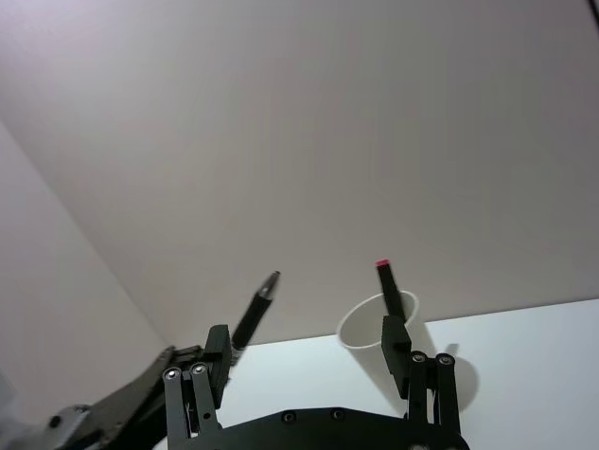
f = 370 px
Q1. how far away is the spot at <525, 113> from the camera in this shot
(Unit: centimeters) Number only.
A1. 35.2

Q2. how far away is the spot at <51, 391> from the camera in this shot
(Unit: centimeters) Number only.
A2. 71.2

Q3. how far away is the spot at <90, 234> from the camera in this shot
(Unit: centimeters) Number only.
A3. 84.8

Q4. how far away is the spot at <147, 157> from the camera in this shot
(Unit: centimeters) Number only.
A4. 62.4

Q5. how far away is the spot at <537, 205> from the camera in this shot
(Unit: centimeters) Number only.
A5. 38.8

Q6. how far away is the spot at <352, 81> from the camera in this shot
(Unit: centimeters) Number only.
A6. 41.1

